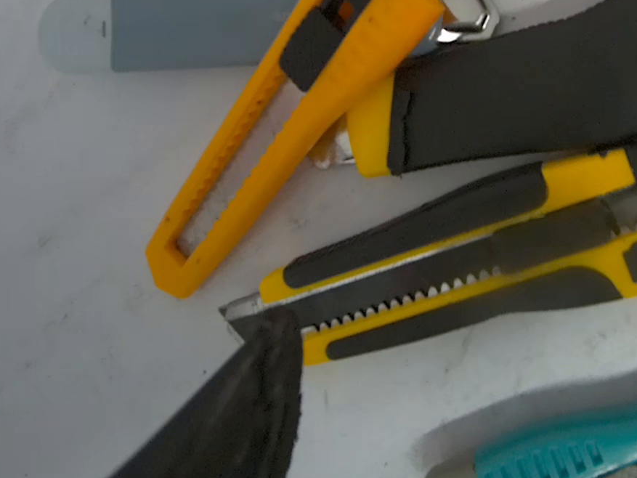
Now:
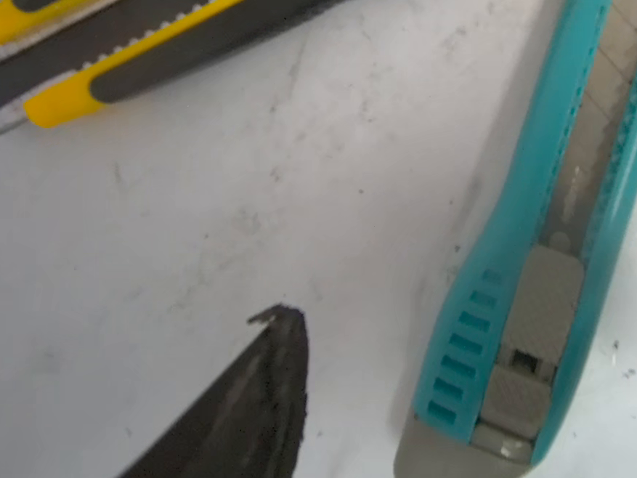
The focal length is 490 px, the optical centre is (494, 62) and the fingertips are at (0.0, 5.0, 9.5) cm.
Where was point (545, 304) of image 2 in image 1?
out of view
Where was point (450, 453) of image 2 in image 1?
out of view
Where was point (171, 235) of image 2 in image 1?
[359, 456]
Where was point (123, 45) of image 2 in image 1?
[350, 316]
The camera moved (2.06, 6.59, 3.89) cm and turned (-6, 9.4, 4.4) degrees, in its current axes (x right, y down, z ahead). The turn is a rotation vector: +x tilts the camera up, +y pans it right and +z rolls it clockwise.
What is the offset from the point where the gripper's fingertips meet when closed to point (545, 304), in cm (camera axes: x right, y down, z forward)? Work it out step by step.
In image 1: out of view, so can't triangulate
Estimated depth ≈ 10.6 cm
Right of the camera ≈ 1.1 cm
Down from the camera ≈ 4.9 cm
From the fingertips = (right, down, depth) − fingertips = (1.1, 4.9, 10.6) − (0.0, 5.0, 9.5) = (1.1, -0.1, 1.1) cm
Is that point where the fingertips would close? maybe
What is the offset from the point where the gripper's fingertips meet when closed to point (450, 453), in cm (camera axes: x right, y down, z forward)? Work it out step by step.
In image 1: out of view, so can't triangulate
Estimated depth ≈ 10.6 cm
Right of the camera ≈ -1.0 cm
Down from the camera ≈ 8.0 cm
From the fingertips = (right, down, depth) − fingertips = (-1.0, 8.0, 10.6) − (0.0, 5.0, 9.5) = (-1.0, 3.0, 1.1) cm
Is that point where the fingertips would close? no
